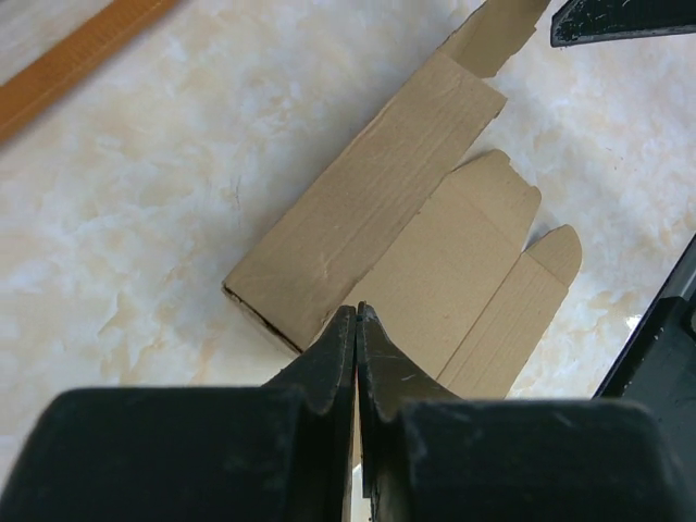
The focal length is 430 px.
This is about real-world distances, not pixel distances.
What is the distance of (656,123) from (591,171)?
10.1 centimetres

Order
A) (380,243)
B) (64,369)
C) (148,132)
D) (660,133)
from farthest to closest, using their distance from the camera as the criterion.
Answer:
(660,133), (148,132), (64,369), (380,243)

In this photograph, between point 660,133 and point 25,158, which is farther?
point 660,133

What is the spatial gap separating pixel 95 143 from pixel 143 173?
3.4 cm

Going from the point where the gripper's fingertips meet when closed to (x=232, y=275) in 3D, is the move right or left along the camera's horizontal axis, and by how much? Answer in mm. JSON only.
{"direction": "left", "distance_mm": 56}

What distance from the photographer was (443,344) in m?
0.314

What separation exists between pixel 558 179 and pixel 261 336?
0.277m

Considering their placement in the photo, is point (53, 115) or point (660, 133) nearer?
point (53, 115)

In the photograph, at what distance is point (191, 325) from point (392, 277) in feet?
0.457

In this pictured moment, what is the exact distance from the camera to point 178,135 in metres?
0.279

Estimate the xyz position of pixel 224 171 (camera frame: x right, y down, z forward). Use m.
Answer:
(-0.087, -0.061, 0.285)

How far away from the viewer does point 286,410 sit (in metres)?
0.036

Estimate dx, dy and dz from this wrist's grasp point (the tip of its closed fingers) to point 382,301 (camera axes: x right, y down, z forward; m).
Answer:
(0.020, 0.010, 0.155)

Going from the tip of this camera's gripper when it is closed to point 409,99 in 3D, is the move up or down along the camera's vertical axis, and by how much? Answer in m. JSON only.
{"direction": "up", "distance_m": 0.106}

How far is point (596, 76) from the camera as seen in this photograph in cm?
38.9

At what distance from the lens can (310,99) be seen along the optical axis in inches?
12.13

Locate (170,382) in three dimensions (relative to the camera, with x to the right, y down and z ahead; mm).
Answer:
(-113, 74, 261)

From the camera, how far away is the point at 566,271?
34.5 centimetres

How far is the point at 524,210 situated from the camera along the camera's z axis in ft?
1.121

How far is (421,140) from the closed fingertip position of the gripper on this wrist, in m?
0.115

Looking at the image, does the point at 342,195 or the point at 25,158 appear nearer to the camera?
the point at 342,195

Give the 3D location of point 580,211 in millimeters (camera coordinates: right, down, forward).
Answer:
(196, -43, 365)

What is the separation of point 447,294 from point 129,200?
0.745 ft

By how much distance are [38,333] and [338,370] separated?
23.9 cm

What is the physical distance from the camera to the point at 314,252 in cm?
19.8

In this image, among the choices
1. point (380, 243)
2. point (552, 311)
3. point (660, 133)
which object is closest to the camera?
point (380, 243)

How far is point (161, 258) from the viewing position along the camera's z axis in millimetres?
268
